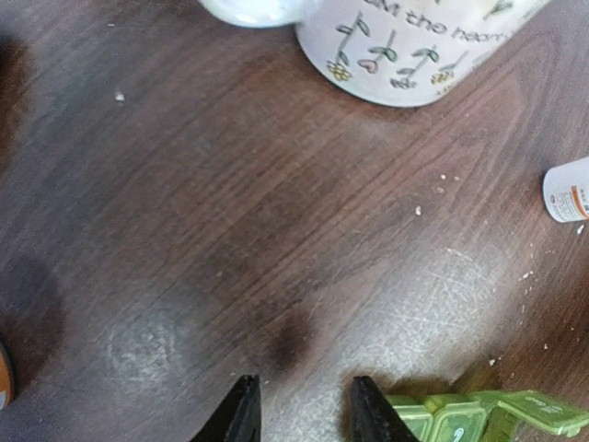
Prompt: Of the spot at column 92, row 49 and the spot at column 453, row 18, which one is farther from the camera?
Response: Comparing the spot at column 453, row 18 with the spot at column 92, row 49, the object at greater depth is the spot at column 92, row 49.

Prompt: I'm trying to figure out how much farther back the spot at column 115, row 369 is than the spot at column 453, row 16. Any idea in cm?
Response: Taking the spot at column 453, row 16 as the reference, the spot at column 115, row 369 is farther away by 5.1 centimetres.

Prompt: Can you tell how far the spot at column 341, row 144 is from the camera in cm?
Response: From where the picture was taken, the spot at column 341, row 144 is about 13.1 centimetres away.

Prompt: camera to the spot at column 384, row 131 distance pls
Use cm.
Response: In this image, the depth of the spot at column 384, row 131 is roughly 13.3 centimetres.

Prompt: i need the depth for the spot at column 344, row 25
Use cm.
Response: In this image, the depth of the spot at column 344, row 25 is roughly 8.8 centimetres.

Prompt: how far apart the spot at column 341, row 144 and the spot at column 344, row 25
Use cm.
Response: The real-world distance between the spot at column 341, row 144 and the spot at column 344, row 25 is approximately 5.3 centimetres.

